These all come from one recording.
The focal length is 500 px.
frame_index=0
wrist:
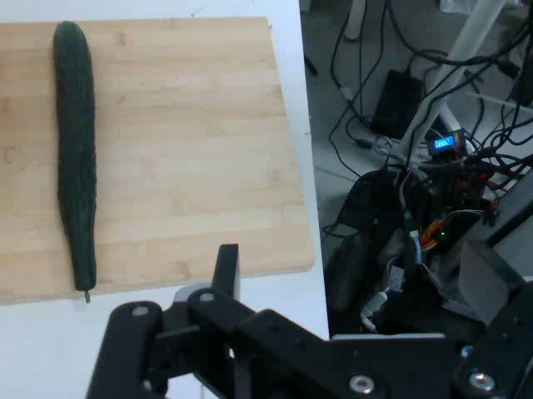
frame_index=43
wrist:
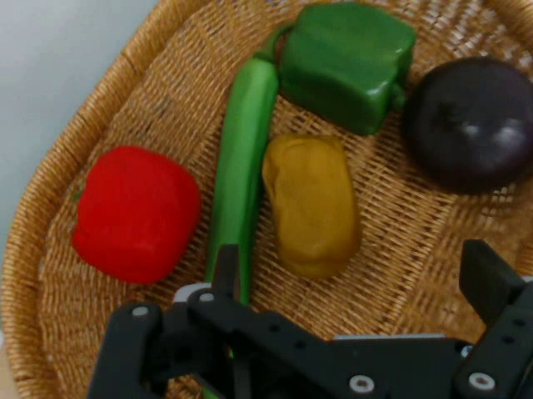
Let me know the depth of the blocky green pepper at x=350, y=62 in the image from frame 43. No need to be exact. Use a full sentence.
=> As far as I can tell, the blocky green pepper at x=350, y=62 in the image from frame 43 is 0.30 m from the camera.
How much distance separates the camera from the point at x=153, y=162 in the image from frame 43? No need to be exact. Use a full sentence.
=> Measured from the camera, the point at x=153, y=162 in the image from frame 43 is 0.29 m away.
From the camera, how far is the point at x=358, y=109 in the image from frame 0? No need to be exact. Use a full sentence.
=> The scene depth at the point at x=358, y=109 in the image from frame 0 is 1.39 m.
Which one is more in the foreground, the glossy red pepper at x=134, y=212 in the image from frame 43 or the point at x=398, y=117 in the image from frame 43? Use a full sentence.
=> Comparing how far the glossy red pepper at x=134, y=212 in the image from frame 43 and the point at x=398, y=117 in the image from frame 43 are from the camera, the nearer is the glossy red pepper at x=134, y=212 in the image from frame 43.
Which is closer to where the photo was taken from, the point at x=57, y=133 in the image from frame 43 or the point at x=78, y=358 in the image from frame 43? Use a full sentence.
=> Out of the point at x=57, y=133 in the image from frame 43 and the point at x=78, y=358 in the image from frame 43, closest to the camera is the point at x=78, y=358 in the image from frame 43.
